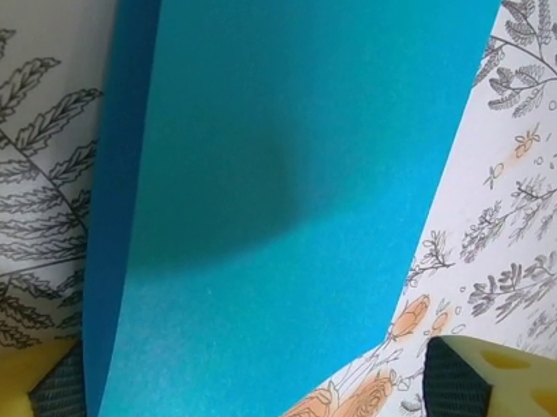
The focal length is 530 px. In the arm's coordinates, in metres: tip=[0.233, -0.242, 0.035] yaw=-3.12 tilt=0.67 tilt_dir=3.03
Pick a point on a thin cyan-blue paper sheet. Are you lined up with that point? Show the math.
Thin cyan-blue paper sheet: at (313, 52)
Spot straight below the gripper: (206, 305)
Gap right in the picture ≈ 0.027 m
Gap up in the picture ≈ 0.046 m
Picture right, in the arm's axes = (cos(yaw), sin(yaw)) = (cos(-3.12), sin(-3.12)) = (-1.000, -0.022)
Picture up, in the arm's axes = (-sin(yaw), cos(yaw)) = (0.022, -1.000)
Move = gap right × picture right + gap up × picture up = 0.027 × (-1.000, -0.022) + 0.046 × (0.022, -1.000) = (-0.026, -0.047) m
Target = tip + move = (0.233, -0.242) + (-0.026, -0.047) = (0.207, -0.289) m
Distance to move = √((-0.026)² + (-0.047)²) = 0.054 m
Lined up (within 0.02 m)? 0.054 ≥ 0.02, so no
